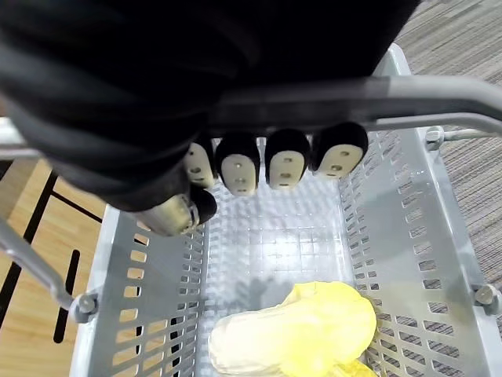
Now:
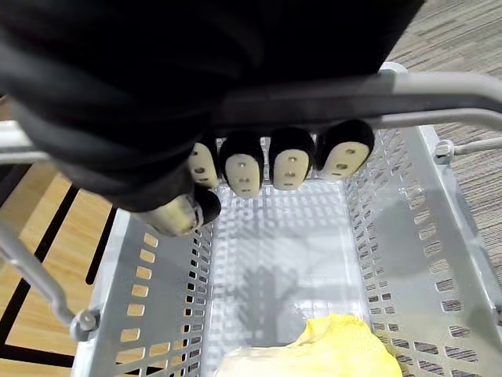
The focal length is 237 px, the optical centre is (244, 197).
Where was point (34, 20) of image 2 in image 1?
on the gripper
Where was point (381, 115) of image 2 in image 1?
on the gripper
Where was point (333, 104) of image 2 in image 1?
on the gripper
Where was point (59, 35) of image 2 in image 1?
on the gripper
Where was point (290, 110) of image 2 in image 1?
on the gripper
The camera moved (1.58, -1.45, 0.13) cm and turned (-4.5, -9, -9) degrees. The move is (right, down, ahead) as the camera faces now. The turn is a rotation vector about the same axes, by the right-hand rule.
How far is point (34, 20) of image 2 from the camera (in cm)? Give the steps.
In image 1: it moves with the camera, so can't triangulate
Depth by eye ≈ 3.5 cm
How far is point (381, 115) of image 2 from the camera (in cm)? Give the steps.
In image 1: it moves with the camera, so can't triangulate
Depth by eye ≈ 7.3 cm
